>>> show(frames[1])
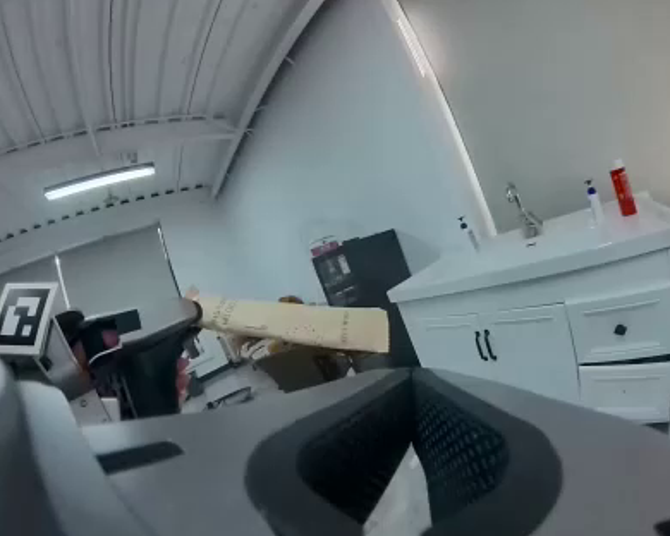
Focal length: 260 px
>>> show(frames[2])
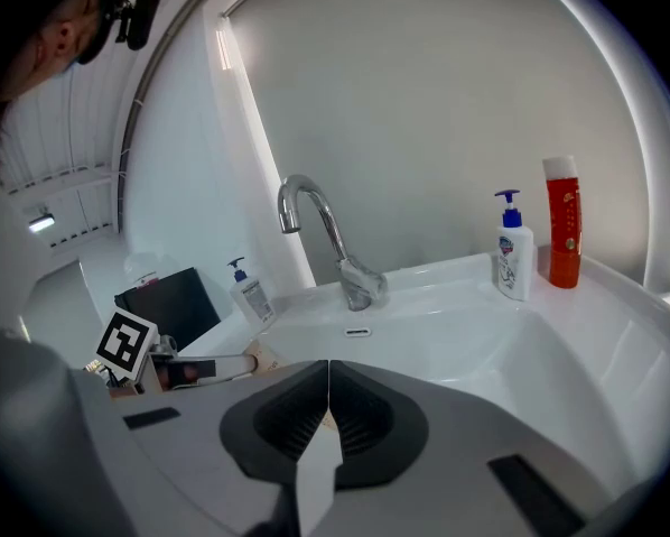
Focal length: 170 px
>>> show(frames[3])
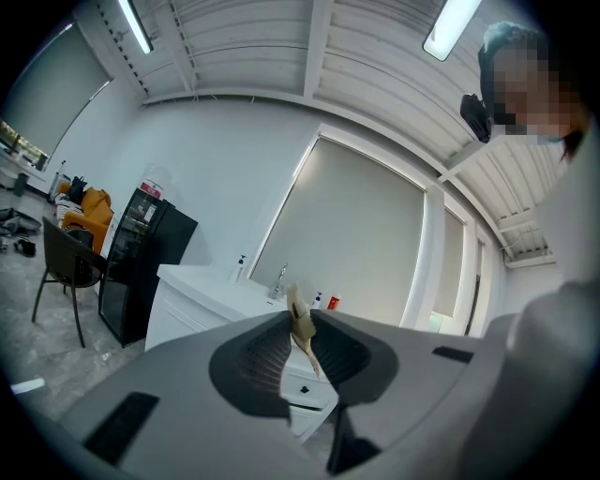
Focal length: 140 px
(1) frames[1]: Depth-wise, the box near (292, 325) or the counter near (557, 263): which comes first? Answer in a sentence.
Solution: The box sits closer.
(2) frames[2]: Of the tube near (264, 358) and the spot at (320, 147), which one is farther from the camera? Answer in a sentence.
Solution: My answer is the spot at (320, 147).
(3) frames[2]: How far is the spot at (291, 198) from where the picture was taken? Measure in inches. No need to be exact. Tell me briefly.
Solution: Looks like 8 in.
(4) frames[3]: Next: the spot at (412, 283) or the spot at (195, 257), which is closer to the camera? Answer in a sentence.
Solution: The closer one is the spot at (195, 257).
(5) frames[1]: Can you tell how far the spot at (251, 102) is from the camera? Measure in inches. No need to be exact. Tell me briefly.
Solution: Depth: 88 in.
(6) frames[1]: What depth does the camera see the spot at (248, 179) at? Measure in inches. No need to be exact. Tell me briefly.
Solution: About 118 in.
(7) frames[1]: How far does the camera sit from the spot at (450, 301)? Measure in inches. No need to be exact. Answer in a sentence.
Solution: The depth is 33 in.
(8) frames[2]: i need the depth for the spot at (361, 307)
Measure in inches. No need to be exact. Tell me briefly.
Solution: 13 in, roughly.
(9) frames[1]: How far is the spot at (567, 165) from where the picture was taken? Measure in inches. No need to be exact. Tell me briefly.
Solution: Close to 31 in.
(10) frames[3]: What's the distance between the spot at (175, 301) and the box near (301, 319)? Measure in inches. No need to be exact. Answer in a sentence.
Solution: I get 26 in.
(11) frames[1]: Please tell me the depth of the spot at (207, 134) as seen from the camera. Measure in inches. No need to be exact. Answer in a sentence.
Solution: The depth is 97 in.
